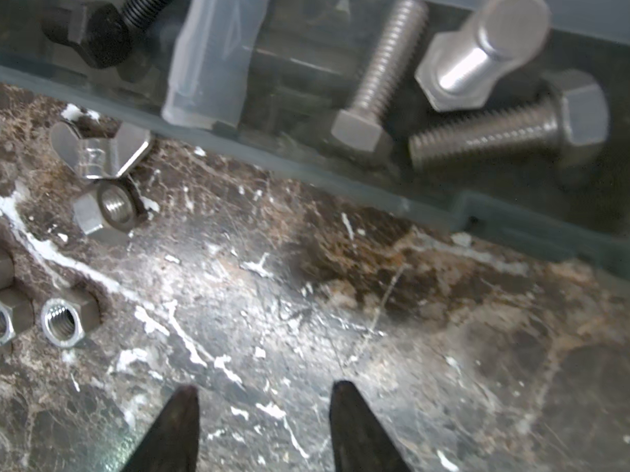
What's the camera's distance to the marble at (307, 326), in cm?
15.4
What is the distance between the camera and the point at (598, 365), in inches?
5.7
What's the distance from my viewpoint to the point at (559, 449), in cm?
15.2
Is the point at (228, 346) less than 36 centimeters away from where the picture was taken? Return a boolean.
True
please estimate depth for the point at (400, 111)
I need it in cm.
13.1
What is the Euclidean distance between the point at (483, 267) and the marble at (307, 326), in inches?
2.8
